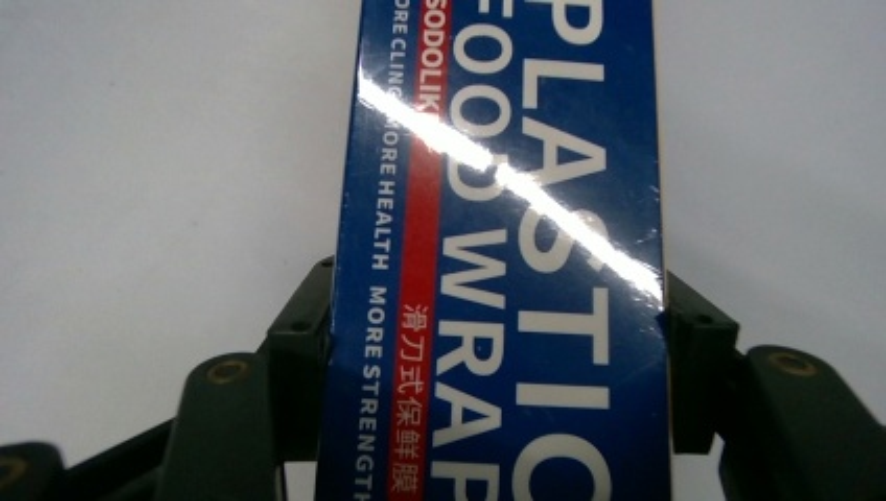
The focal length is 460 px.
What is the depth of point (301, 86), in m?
0.131
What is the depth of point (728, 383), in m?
0.064
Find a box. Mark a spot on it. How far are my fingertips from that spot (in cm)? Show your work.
Where the fingertips would meet: at (477, 285), depth: about 11.2 cm
Box: at (496, 389), depth: about 5.9 cm
Ahead = object depth - fingertip depth = 5.9 - 11.2 = -5.3 cm
Right of the fingertips: about -0.2 cm
Down from the fingertips: about 1.0 cm
Straight-line distance = sqrt(ahead^2 + right^2 + down^2) = sqrt((-5.3)^2 + (-0.2)^2 + 1.0^2) = 5.4 cm
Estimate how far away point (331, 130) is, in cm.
12.9
